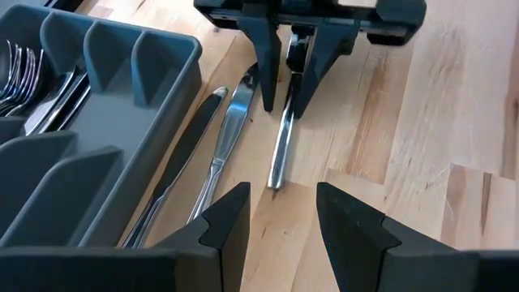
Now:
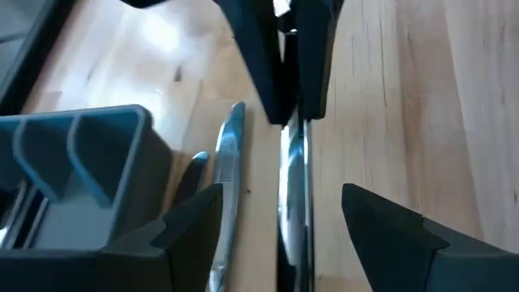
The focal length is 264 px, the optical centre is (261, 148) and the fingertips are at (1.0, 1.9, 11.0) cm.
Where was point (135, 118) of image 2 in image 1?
[191, 46]
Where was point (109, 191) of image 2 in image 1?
[147, 95]
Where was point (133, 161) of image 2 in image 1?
[181, 79]
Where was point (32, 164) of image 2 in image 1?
[91, 56]
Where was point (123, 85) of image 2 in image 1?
[170, 21]
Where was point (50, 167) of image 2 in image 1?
[102, 64]
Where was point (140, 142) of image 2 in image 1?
[189, 66]
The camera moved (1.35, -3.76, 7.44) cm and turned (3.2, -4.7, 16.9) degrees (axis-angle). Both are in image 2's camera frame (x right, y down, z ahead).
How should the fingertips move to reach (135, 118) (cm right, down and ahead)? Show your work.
Same point in image 1: (191, 46)
Lens distortion: small
Corrected for the turn = (191, 46) rotated by (-3.2, 4.7, -16.9) degrees = (191, 85)
Disparity in x = 191 - 135 = 56 px
Pixels from centre = 191 - 261 = -70 px
Depth = (focal length · move right - pixels from centre · move ahead) / disparity = (264 · 1.35 - (-70) · 7.44) / 56 = (356.4 - (-520.8)) / 56 = 877.2 / 56 = 15.7 cm
Right of the camera = (x - centre x) · depth / focal length = (135 - 261) · 15.7 / 264 = -7.5 cm
Down from the camera = (y - centre y) · depth / focal length = (118 - 148) · 15.7 / 264 = -1.8 cm
From the fingertips = (right, down, depth) - fingertips = (-7.5, -1.8, 15.7) - (1.0, 1.9, 11.0) = (-8.5, -3.7, 4.7) cm
Between the fingers? no
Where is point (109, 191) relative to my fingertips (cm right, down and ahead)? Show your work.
Same point in image 1: (147, 95)
Lens distortion: small
Corrected for the turn = (147, 95) rotated by (-3.2, 4.7, -16.9) degrees = (164, 142)
Disparity in x = 164 - 109 = 55 px
Pixels from centre = 164 - 261 = -97 px
Depth = (focal length · move right - pixels from centre · move ahead) / disparity = (264 · 1.35 - (-97) · 7.44) / 55 = (356.4 - (-721.68)) / 55 = 1078.08 / 55 = 19.6 cm
Right of the camera ≈ -11.5 cm
Down from the camera ≈ 3.3 cm
From the fingertips = (right, down, depth) - fingertips = (-11.5, 3.3, 19.6) - (1.0, 1.9, 11.0) = (-12.5, 1.4, 8.6) cm
Between the fingers? no
